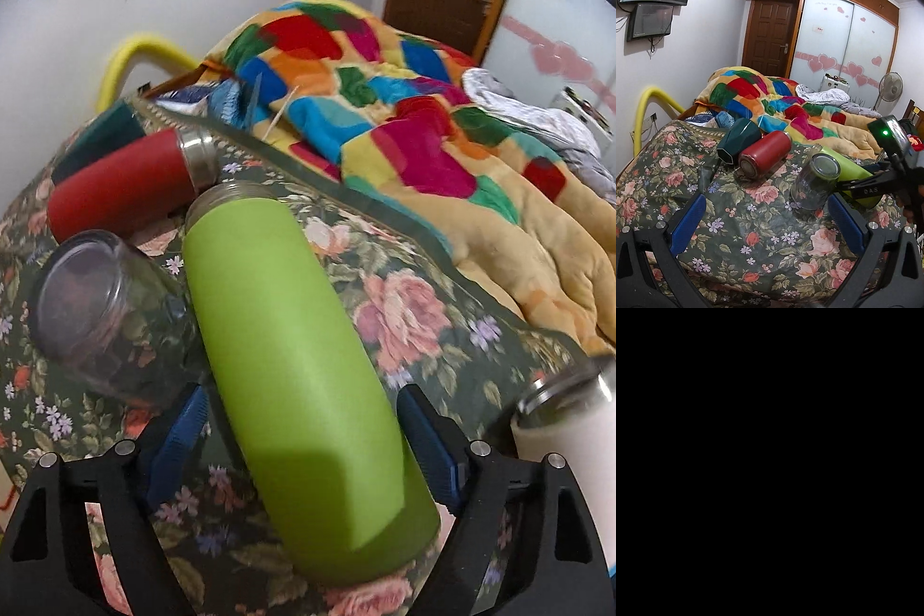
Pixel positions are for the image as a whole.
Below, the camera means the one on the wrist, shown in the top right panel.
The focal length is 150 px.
**Give me the range from the camera to the red cup at pixel <767, 154>. Give it in cm. Roughly is fine. Say it as you would aloud.**
twenty-six centimetres

**What depth would a depth sensor at the camera report for the patchwork quilt at pixel <778, 102> (cm)? Roughly is fine. Say it as you would aloud.**
eighty centimetres

**Which is nearest the camera out of the dark green cup at pixel <738, 140> and point <837, 45>?**
the dark green cup at pixel <738, 140>

**67 centimetres — is point <680, 157> closer than that to the camera? Return a boolean.**
true

**Depth check: which is nearer the camera, point <877, 188> or point <801, 73>?**
point <877, 188>

